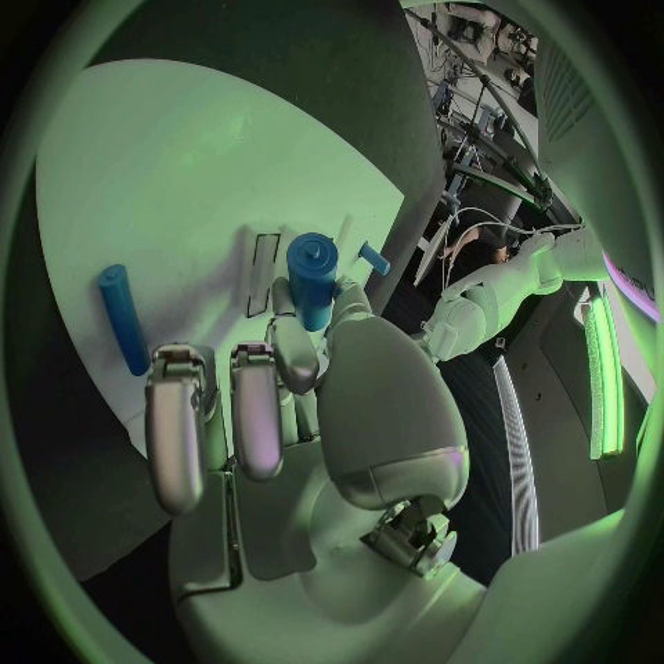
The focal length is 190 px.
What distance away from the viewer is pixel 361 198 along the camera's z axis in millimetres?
186

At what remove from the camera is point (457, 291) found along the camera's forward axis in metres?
0.320

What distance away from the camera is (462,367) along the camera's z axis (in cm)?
186.8

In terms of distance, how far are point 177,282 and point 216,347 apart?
6.3cm

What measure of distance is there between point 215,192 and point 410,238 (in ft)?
1.695

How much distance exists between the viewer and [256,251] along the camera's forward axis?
0.359ft

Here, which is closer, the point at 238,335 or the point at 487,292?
the point at 238,335

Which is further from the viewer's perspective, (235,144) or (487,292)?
(487,292)

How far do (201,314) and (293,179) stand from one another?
0.327 feet

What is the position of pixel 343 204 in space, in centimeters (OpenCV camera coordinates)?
(1.7, -10.2, 16.9)

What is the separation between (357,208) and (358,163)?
1.69 inches

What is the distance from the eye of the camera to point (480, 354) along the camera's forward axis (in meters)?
2.406

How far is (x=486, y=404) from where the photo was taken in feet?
5.407

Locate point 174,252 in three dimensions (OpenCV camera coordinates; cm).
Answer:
(-8.2, -3.4, 7.7)

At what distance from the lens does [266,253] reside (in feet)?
0.389

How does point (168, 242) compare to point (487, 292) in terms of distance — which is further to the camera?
point (487, 292)

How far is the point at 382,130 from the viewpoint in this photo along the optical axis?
148 millimetres

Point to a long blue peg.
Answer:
[122, 318]

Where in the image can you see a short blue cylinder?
(310, 277)
